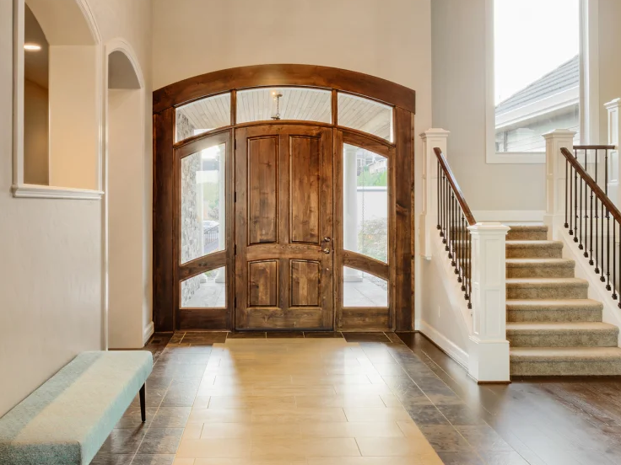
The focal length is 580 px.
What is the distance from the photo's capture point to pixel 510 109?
787cm

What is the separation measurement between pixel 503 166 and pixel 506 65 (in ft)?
4.66

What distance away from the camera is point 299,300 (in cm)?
666

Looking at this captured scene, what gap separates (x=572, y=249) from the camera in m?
5.94

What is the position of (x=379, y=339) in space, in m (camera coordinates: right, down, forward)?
(0.75, 1.16, 6.30)

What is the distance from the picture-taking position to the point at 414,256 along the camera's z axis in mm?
6691

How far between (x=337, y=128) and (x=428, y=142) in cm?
103

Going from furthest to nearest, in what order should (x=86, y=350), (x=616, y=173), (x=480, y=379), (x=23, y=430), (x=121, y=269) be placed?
(x=616, y=173), (x=121, y=269), (x=480, y=379), (x=86, y=350), (x=23, y=430)

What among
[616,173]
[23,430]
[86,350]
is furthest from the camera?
[616,173]

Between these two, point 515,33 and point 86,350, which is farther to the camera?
point 515,33

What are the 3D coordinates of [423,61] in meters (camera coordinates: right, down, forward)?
(1.30, -1.99, 6.72)

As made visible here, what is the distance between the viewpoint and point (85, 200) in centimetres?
390

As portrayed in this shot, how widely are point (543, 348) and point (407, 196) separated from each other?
2.35m

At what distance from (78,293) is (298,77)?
12.7ft

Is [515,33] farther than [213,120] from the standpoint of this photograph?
Yes

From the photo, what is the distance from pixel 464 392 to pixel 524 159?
170 inches

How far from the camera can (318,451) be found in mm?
3316

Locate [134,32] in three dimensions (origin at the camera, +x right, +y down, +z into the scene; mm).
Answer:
(-1679, -1913, 5571)

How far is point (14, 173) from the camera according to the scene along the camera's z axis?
108 inches

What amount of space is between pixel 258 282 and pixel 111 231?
1699 millimetres

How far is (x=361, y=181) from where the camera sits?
6.71 m

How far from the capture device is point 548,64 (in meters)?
8.00

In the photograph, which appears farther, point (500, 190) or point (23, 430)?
point (500, 190)
